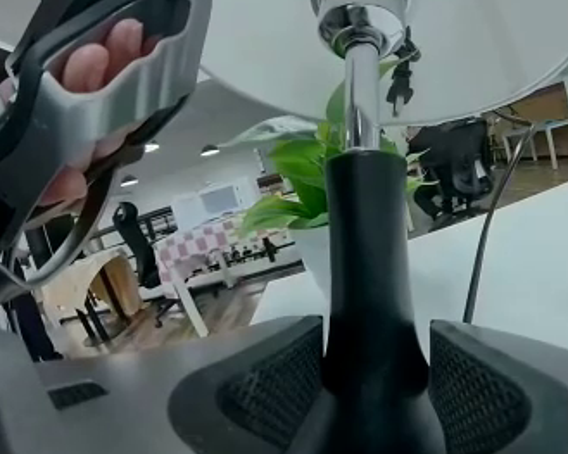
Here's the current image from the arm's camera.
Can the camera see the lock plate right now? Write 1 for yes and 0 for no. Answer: 0
Depth of the point at (498,220) from the viewer, in mm? Roughly is fine. Reply in plain English. Answer: Approximately 321 mm.
Does the point at (368,328) or the point at (225,277) sit farther from the camera? Reply in plain English. Answer: the point at (225,277)
Give a pixel on a black stem, and its distance along the optical axis in mm. Answer: (370,277), 95 mm
